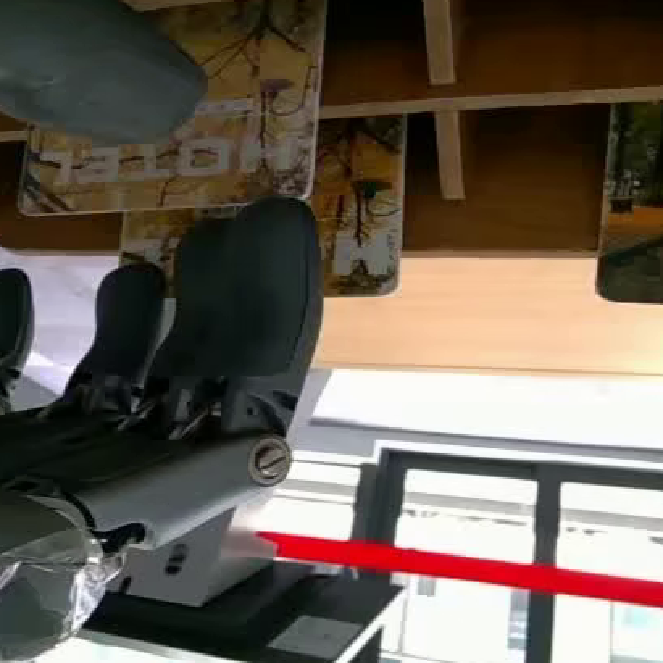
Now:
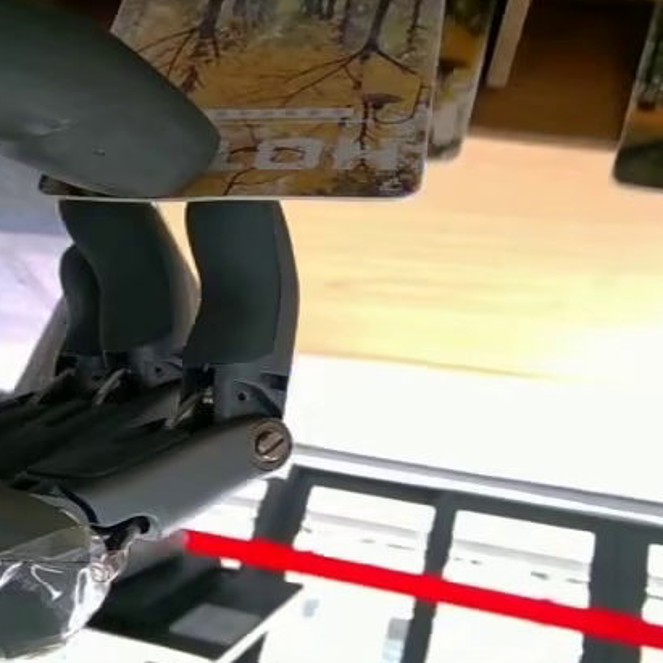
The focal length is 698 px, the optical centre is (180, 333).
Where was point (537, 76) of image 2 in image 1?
[493, 178]
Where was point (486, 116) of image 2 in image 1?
[446, 234]
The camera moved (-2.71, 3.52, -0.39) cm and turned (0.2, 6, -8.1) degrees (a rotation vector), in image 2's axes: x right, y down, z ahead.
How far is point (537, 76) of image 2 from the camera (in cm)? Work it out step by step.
Same point in image 1: (493, 178)
Lens distortion: small
Without the rotation = (493, 178) rotated by (-0.2, -6, 8.1) degrees = (426, 226)
Parallax in y = 226 - 76 = 150 px
Pixels from centre = 226 - 333 = -107 px
Depth = (focal length * move down - pixels from centre * move ahead) / parallax = (698 * 3.52 - (-107) * (-0.39)) / 150 = (2456.96 - 41.73) / 150 = 2415.23 / 150 = 16.1 cm
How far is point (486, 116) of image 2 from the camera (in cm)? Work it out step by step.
Same point in image 1: (446, 234)
Lens distortion: small
Without the rotation = (446, 234) rotated by (-0.2, -6, 8.1) degrees = (376, 272)
Parallax in y = 272 - 116 = 156 px
Pixels from centre = 272 - 333 = -61 px
Depth = (focal length * move down - pixels from centre * move ahead) / parallax = (698 * 3.52 - (-61) * (-0.39)) / 156 = (2456.96 - 23.79) / 156 = 2433.17 / 156 = 15.6 cm
